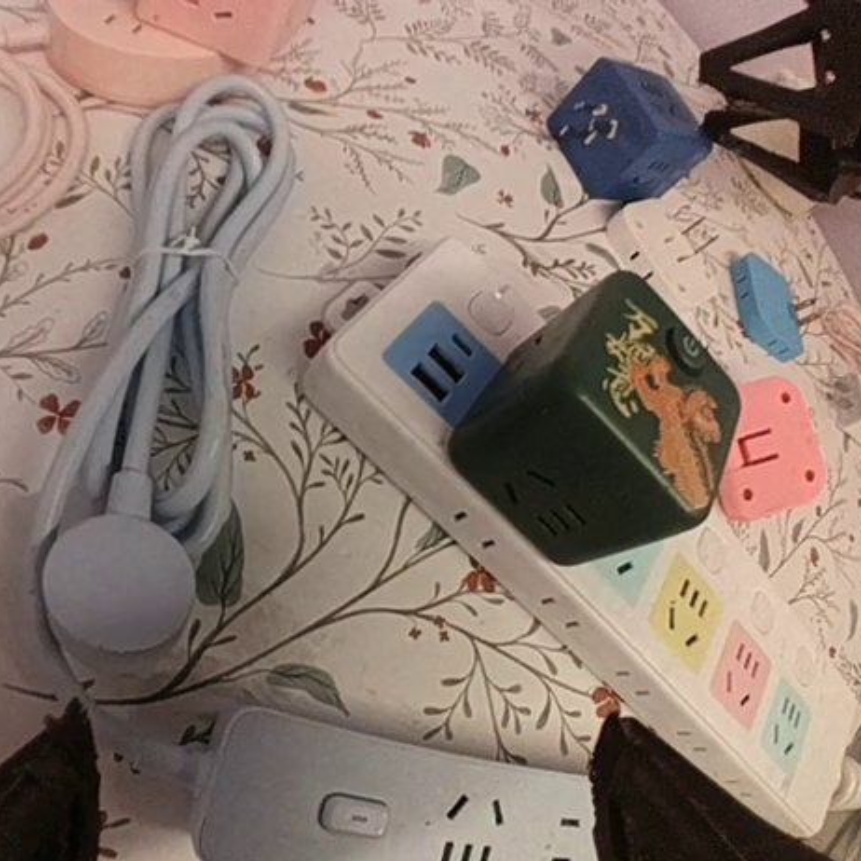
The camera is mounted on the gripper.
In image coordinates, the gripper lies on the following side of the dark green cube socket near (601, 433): left.
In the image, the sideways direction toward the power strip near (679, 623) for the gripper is right.
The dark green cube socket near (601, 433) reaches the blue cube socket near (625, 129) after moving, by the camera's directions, 3.4 in right, 6.2 in up and 5.6 in forward.
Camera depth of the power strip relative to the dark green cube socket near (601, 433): farther.
